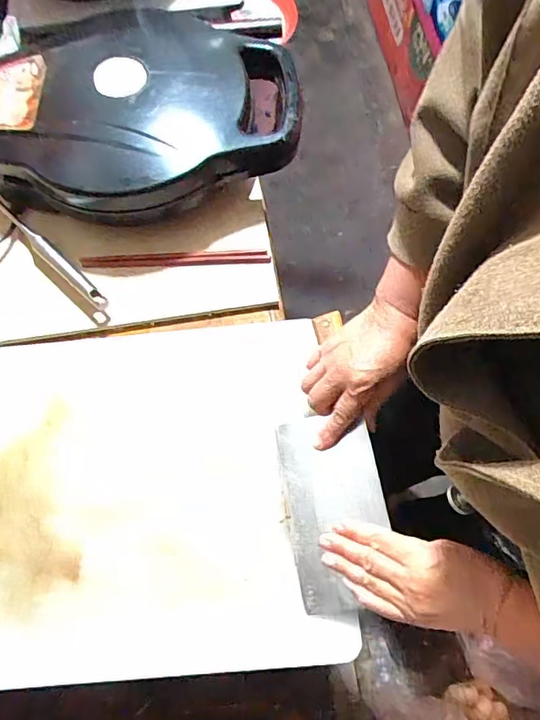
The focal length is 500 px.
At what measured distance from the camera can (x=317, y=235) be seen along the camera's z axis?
1506mm

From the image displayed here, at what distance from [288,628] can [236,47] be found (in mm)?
678

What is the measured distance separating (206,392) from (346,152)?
1.273 meters

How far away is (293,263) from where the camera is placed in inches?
58.84

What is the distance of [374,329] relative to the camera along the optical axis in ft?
1.600

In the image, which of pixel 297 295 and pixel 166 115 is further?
pixel 297 295

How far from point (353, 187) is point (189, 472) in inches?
49.87

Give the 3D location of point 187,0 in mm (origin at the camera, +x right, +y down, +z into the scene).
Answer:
(-129, -562, 777)

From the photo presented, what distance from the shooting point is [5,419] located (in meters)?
0.567

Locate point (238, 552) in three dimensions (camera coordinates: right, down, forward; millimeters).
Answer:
(-32, 197, 510)

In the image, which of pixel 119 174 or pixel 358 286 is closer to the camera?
pixel 119 174

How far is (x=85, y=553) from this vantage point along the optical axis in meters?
0.510

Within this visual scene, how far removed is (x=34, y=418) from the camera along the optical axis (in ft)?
1.852

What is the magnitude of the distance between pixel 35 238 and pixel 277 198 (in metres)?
0.995

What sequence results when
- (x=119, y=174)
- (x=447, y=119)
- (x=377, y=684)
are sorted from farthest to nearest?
(x=377, y=684), (x=119, y=174), (x=447, y=119)

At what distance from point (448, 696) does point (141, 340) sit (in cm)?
97.4

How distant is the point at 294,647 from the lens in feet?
1.536

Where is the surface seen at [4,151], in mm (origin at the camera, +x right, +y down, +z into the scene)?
(-311, -244, 583)

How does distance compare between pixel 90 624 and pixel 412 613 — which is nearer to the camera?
pixel 412 613

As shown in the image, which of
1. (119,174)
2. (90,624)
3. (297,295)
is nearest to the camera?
(90,624)

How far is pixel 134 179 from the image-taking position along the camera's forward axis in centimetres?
55.7

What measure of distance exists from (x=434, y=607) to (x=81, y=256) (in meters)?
0.562

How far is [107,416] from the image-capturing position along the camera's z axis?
57.0cm
